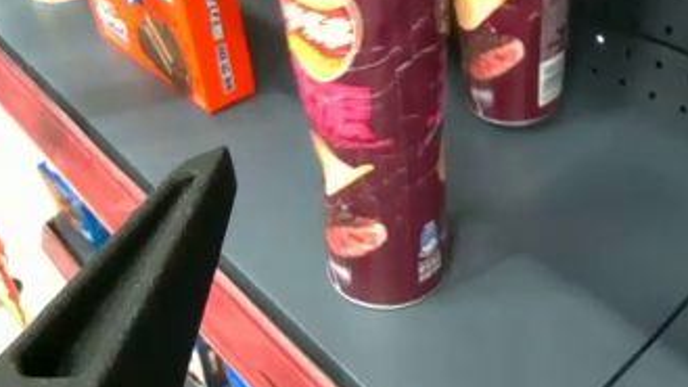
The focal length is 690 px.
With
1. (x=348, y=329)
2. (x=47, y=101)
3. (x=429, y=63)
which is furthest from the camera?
(x=47, y=101)

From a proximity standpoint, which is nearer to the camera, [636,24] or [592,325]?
[592,325]

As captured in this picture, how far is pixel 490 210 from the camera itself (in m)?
0.394

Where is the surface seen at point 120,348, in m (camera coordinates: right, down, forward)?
(-0.026, 0.018, 0.084)

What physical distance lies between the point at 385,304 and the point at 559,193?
5.08 inches

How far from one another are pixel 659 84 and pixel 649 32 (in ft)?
0.119

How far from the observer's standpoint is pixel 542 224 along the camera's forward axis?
0.380 m

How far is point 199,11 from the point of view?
46.7 cm

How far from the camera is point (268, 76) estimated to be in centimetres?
52.5

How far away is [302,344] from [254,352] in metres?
0.039

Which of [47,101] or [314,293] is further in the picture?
[47,101]

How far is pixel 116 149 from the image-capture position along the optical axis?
0.480 meters

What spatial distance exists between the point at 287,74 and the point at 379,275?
233 millimetres

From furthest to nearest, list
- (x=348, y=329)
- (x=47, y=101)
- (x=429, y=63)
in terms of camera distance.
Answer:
(x=47, y=101) → (x=348, y=329) → (x=429, y=63)

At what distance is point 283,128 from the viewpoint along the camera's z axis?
0.474 meters

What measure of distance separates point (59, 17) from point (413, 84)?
46.4cm

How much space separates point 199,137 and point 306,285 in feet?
0.503

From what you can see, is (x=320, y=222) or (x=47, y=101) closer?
(x=320, y=222)

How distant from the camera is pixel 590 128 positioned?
43.5 centimetres

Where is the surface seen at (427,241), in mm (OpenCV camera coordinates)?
(41, 24, 335)

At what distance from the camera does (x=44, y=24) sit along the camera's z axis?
2.081ft

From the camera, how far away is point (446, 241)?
0.355 metres

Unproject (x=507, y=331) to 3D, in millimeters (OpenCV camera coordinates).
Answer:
(81, 69, 333)
